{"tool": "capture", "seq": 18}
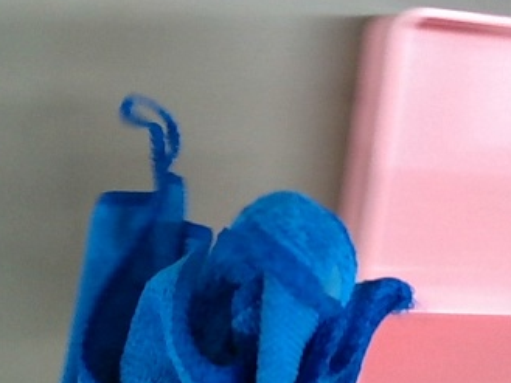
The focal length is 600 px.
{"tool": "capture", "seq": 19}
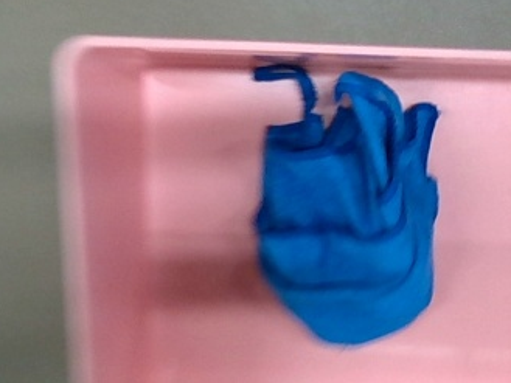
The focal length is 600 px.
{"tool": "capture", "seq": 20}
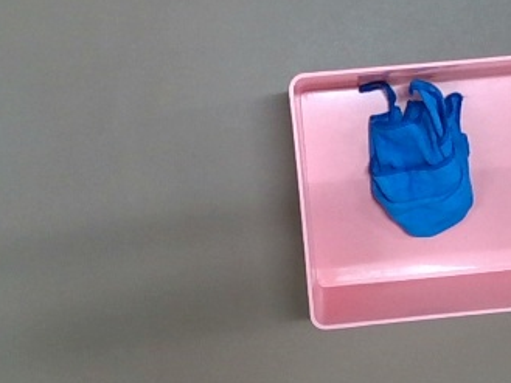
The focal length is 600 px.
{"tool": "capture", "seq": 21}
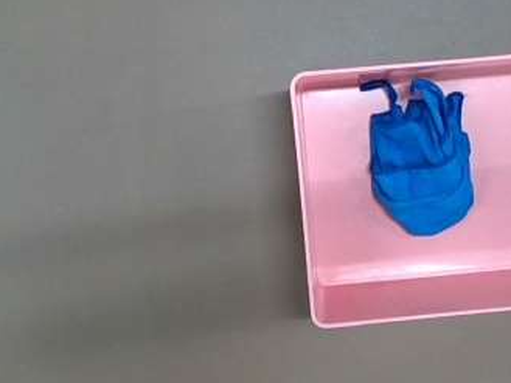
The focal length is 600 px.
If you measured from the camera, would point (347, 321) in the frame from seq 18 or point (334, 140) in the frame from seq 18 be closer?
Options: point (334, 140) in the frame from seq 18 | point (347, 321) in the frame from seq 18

point (347, 321) in the frame from seq 18

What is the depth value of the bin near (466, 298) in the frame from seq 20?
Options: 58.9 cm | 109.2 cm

58.9 cm

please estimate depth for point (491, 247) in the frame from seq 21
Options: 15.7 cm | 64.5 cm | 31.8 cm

64.5 cm

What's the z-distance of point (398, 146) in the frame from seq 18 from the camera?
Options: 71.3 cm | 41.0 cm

41.0 cm

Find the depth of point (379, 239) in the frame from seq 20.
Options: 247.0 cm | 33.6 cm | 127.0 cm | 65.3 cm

65.3 cm

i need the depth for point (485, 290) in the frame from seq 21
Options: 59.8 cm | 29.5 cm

59.8 cm

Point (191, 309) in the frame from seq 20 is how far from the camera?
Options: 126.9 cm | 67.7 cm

67.7 cm

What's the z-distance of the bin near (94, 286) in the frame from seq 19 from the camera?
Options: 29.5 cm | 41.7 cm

29.5 cm

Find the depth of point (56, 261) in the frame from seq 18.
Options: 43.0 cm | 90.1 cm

43.0 cm

